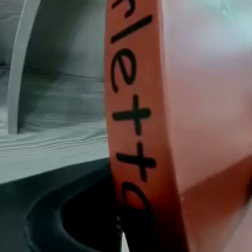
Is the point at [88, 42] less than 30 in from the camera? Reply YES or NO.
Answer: YES
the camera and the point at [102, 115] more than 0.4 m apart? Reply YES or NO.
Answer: NO
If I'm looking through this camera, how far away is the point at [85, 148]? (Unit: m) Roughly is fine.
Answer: Somewhere near 0.26 m.
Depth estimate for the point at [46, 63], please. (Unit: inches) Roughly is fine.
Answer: Looks like 12 in.
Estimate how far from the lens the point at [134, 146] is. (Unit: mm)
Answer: It's about 80 mm away.
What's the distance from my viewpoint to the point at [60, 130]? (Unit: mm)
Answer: Approximately 262 mm.
